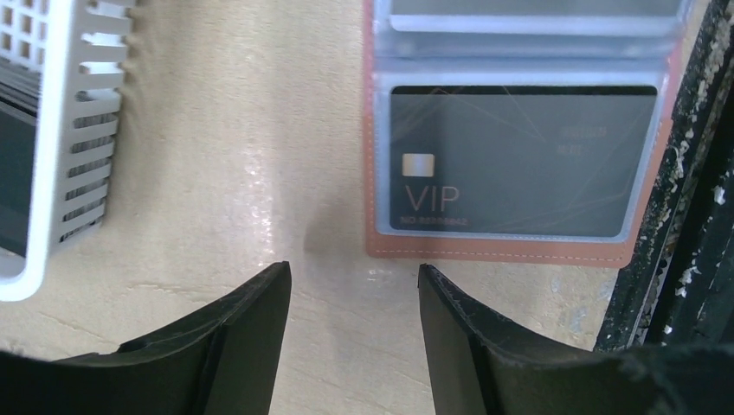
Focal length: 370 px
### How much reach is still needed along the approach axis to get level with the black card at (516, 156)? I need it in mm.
18 mm

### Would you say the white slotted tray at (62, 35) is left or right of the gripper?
Left

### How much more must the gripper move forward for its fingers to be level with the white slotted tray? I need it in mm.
23 mm

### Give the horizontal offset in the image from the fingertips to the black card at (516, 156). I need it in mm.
Right 58 mm

